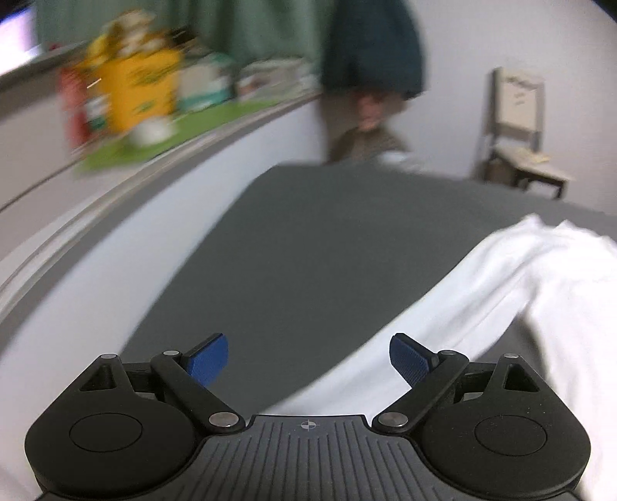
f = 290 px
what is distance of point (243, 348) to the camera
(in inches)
11.8 inches
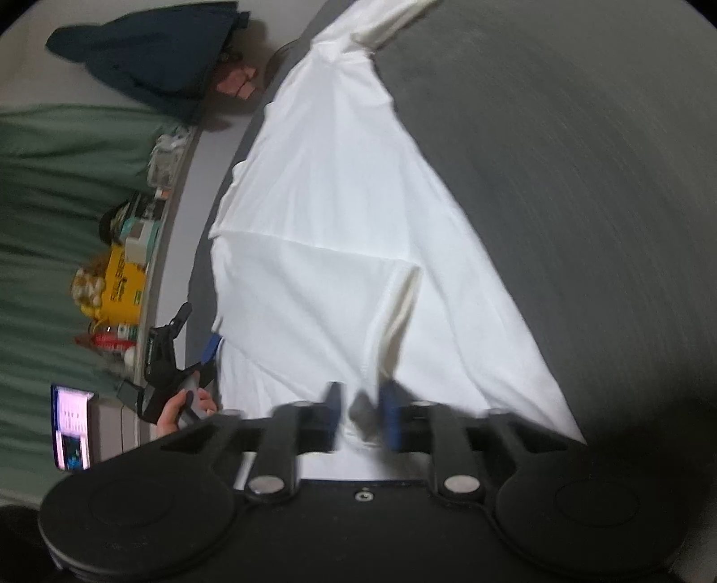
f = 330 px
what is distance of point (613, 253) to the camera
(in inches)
2.7 inches
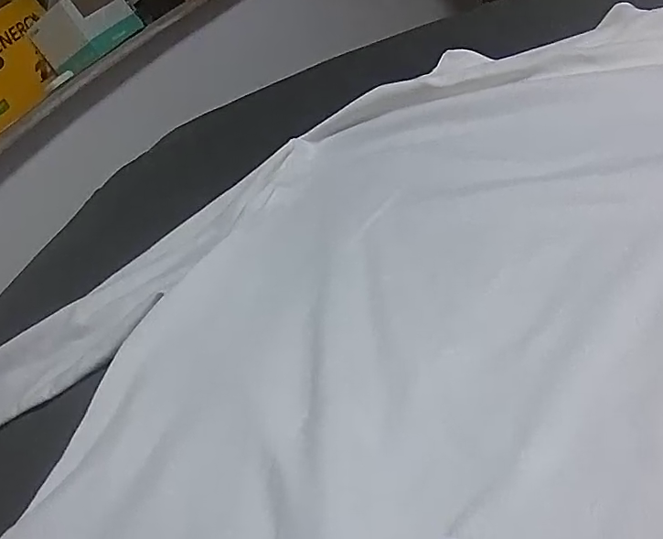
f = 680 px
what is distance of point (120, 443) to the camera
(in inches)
12.3 inches
